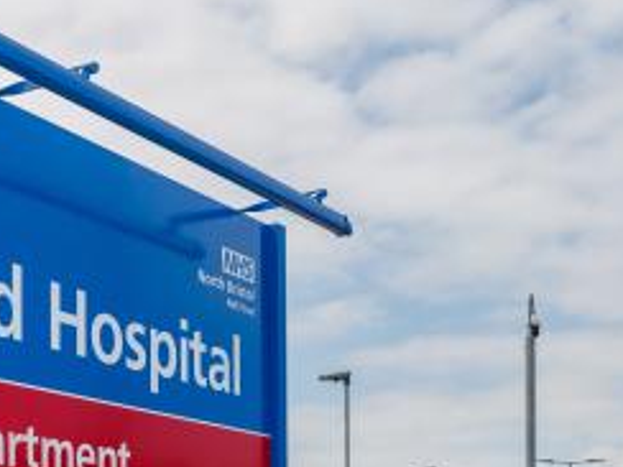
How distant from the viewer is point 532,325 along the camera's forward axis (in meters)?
29.9

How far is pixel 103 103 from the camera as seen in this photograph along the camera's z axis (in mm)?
5550

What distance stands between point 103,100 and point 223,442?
158cm

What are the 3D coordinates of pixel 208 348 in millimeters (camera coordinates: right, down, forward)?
(-409, 454, 6358)

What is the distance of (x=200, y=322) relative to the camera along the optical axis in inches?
248

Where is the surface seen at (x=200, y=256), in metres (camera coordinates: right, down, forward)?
(-0.44, 0.09, 6.36)

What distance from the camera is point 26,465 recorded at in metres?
5.10

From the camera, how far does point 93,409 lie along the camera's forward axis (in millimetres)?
5503

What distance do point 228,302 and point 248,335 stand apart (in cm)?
22

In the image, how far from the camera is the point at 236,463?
6.47 m

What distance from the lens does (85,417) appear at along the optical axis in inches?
215

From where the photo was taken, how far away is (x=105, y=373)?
5.58 metres

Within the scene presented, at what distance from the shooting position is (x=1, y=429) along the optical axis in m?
4.98

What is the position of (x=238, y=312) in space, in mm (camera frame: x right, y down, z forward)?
(-301, 327, 6638)
